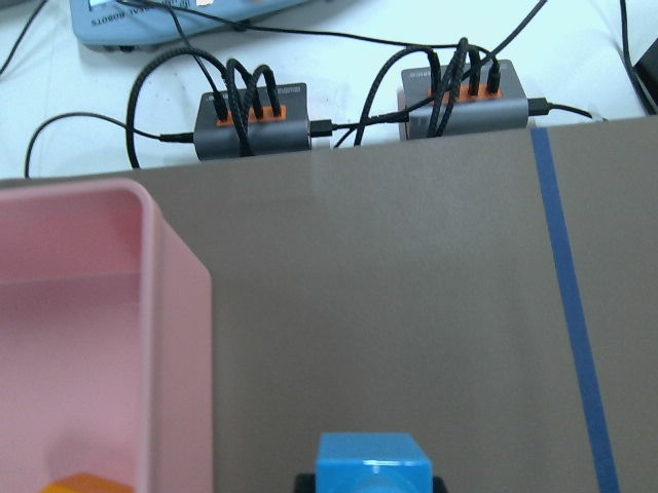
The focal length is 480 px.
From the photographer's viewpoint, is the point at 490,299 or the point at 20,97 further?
the point at 20,97

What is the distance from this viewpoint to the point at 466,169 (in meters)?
0.29

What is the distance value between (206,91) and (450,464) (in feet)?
1.21

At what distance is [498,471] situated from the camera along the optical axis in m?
0.24

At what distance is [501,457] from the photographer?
24.2 cm

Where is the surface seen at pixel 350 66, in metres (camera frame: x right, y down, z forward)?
(0.018, -0.165, 0.438)

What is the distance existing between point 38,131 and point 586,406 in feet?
1.60

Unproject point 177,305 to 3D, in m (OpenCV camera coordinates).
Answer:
(-0.066, 0.026, 0.204)

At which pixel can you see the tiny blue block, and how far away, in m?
[373,464], 0.133 m

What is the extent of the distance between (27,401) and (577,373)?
30.0cm

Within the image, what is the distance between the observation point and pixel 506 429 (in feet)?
0.80

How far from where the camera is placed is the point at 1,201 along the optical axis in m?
0.19

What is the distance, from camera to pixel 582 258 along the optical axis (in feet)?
0.88

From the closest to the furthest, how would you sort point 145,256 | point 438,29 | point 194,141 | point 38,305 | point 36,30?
1. point 145,256
2. point 38,305
3. point 194,141
4. point 438,29
5. point 36,30

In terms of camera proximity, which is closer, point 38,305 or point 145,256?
point 145,256

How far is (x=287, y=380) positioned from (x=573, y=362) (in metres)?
0.15

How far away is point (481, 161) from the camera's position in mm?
288

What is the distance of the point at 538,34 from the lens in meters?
0.43
